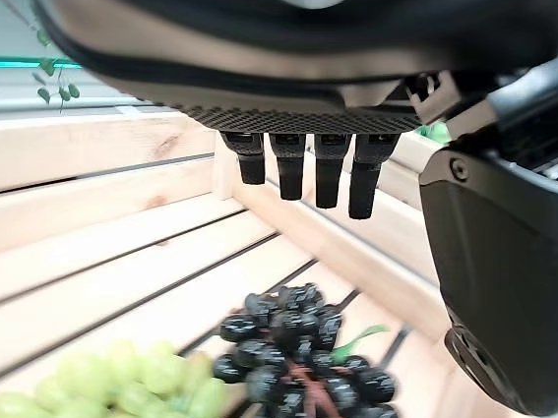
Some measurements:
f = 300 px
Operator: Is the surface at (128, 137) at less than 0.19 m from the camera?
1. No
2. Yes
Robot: 1
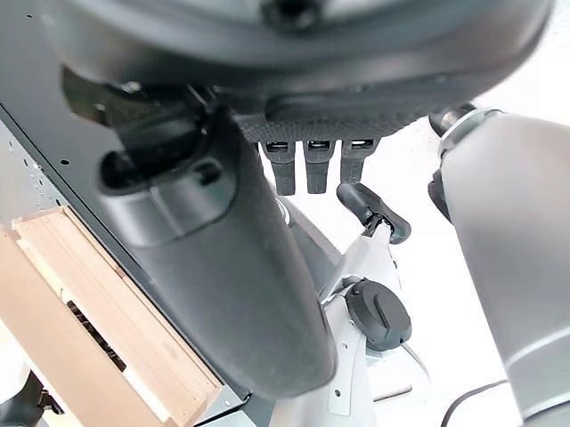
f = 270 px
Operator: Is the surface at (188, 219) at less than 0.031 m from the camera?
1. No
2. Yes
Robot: 1
